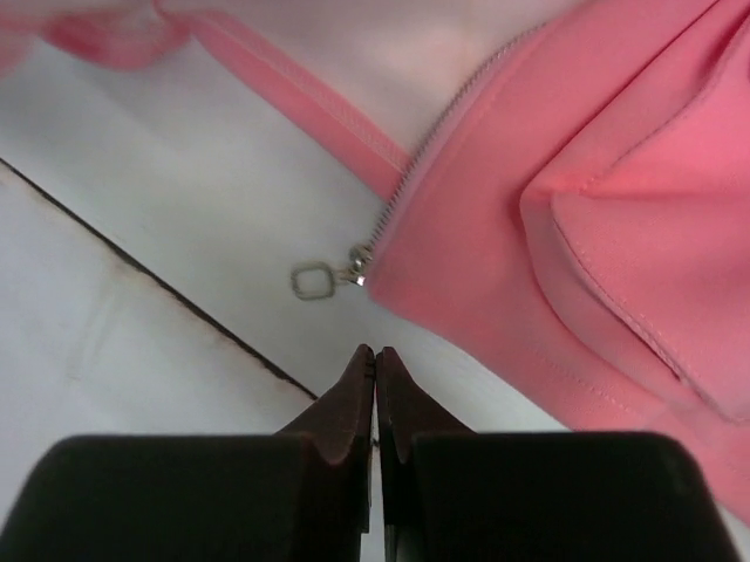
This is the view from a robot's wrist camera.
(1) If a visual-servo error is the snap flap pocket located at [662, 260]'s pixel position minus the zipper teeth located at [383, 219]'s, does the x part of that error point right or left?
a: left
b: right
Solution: b
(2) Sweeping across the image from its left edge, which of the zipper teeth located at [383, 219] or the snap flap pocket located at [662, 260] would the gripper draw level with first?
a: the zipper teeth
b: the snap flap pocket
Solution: a
